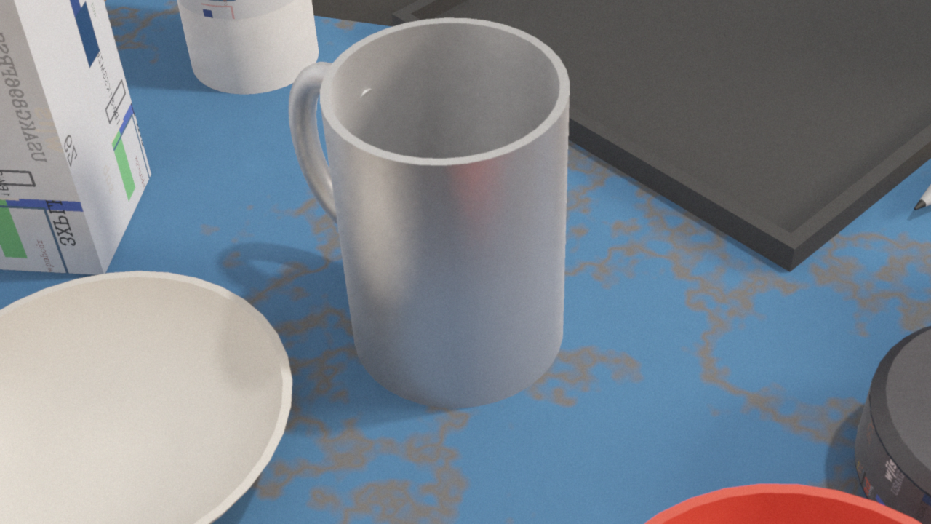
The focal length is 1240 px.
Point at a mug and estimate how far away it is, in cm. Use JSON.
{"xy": [444, 225], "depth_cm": 37.1}
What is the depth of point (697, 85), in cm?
55.6
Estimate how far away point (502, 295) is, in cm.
39.7
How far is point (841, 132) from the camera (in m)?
0.53
